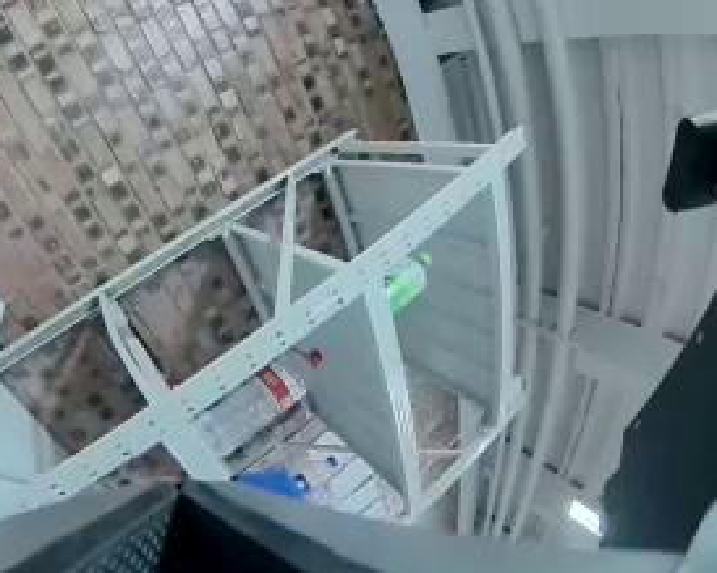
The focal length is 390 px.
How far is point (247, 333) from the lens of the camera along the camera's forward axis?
1409 mm

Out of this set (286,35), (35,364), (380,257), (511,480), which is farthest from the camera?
(511,480)

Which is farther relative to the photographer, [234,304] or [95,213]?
[234,304]

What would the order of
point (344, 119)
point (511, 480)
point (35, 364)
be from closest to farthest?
point (35, 364) → point (344, 119) → point (511, 480)

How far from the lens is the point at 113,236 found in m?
0.967

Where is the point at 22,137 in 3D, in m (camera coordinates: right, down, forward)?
(-0.818, -0.405, 0.714)

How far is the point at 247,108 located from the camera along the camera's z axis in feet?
3.838

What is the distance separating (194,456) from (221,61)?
3.620 ft

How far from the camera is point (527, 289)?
7.140 ft

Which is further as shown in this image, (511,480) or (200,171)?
(511,480)

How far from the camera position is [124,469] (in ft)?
3.945

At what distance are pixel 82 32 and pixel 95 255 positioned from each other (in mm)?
642

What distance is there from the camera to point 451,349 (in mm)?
1542

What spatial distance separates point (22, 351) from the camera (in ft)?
2.621

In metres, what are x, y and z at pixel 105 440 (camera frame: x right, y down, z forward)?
(-0.353, 0.241, 0.479)

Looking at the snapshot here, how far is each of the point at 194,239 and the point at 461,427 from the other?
98.42 inches

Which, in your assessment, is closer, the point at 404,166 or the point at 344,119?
the point at 404,166

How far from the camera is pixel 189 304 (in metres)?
1.210

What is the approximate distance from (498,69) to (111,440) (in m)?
1.806

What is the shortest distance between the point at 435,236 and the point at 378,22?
35.61 inches

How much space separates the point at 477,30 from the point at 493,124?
1.289ft

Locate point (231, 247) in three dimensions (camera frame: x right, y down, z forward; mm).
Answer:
(-390, -126, 1206)

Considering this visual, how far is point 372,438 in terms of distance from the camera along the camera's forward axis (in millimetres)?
1247
